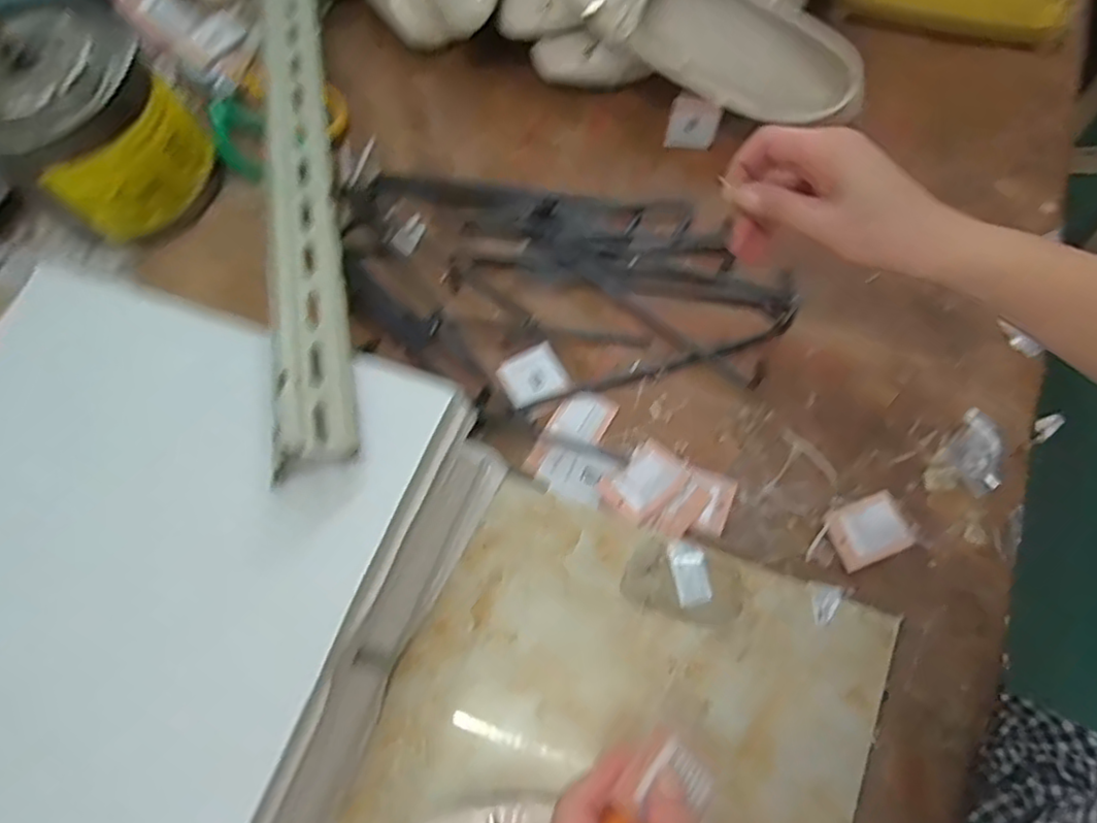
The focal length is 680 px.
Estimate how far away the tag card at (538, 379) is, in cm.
49.1
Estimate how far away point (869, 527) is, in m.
0.44
